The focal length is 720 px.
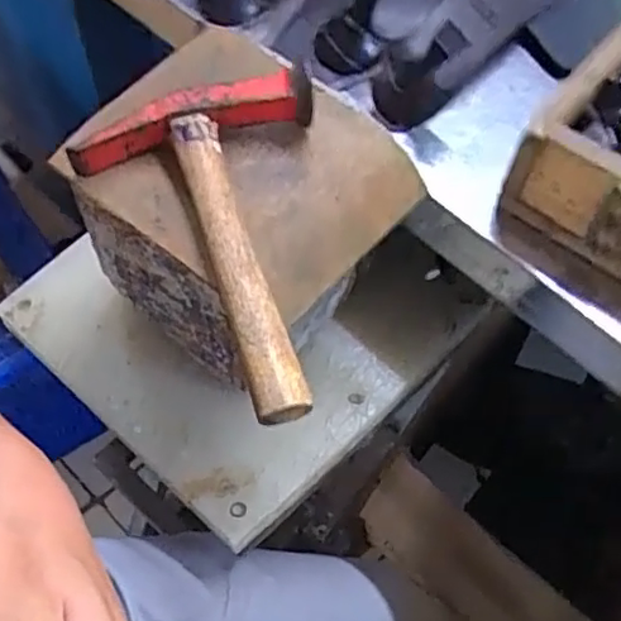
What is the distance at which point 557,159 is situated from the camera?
457 millimetres

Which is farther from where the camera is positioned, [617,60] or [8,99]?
[8,99]

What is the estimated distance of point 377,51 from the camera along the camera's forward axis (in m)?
0.56

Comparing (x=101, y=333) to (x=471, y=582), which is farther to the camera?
(x=471, y=582)

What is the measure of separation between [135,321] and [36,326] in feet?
0.28

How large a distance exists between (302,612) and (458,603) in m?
0.38

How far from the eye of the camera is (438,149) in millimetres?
539

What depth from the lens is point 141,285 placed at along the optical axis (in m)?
0.53

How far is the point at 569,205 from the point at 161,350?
11.58 inches

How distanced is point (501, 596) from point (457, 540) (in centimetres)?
8.2

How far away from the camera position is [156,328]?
56.3cm

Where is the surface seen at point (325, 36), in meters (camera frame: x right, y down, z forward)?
(0.005, -0.177, 0.553)

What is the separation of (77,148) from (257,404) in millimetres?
195

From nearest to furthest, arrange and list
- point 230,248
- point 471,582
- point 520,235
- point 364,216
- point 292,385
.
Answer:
1. point 292,385
2. point 230,248
3. point 364,216
4. point 520,235
5. point 471,582

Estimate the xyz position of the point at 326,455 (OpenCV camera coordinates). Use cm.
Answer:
(1.1, 10.9, 52.5)

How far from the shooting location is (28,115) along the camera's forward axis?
1242 mm

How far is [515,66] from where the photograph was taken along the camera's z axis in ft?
1.87

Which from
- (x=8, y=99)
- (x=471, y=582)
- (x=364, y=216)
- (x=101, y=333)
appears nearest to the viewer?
(x=364, y=216)

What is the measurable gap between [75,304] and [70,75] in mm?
650

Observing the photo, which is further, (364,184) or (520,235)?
(520,235)

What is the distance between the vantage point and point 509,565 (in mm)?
825

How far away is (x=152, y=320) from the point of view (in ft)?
1.82

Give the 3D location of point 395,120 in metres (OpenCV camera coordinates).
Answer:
(0.053, -0.121, 0.550)
